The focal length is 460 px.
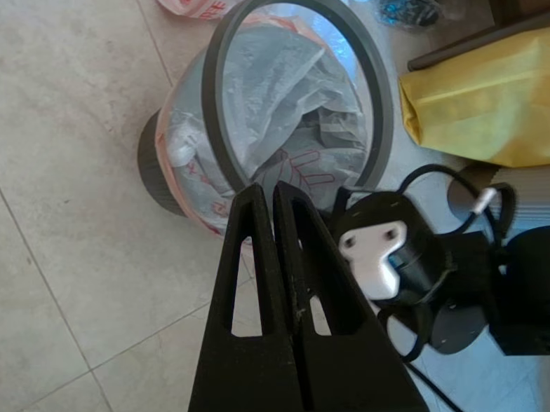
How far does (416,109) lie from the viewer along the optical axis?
3.122 ft

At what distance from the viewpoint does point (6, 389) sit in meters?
0.62

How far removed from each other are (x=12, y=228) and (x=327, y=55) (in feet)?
1.63

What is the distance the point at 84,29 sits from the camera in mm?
688

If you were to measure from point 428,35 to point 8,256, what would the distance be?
91.1 cm

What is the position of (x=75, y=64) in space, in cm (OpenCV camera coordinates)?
(-30.8, -21.8, 67.9)

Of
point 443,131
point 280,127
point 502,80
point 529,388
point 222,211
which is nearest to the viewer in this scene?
point 222,211

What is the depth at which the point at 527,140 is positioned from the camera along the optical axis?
871 mm

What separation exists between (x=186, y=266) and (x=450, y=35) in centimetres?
74.4

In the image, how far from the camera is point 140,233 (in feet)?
2.36

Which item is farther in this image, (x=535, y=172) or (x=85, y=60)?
(x=535, y=172)

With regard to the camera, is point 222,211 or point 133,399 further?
point 133,399

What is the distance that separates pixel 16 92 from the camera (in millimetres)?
637

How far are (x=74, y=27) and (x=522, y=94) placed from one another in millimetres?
745

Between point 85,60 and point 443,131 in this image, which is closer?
point 85,60

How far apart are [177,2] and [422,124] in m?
0.53

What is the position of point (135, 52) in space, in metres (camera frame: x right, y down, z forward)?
(-0.227, -0.250, 0.726)

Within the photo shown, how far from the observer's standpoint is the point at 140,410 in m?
0.71

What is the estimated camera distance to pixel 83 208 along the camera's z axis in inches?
26.68

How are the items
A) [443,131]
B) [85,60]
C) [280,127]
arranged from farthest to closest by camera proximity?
1. [443,131]
2. [85,60]
3. [280,127]

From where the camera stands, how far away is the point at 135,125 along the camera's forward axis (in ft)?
2.36

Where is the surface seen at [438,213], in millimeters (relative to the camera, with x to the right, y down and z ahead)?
(357, 17, 1038)

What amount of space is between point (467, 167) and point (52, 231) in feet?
2.88
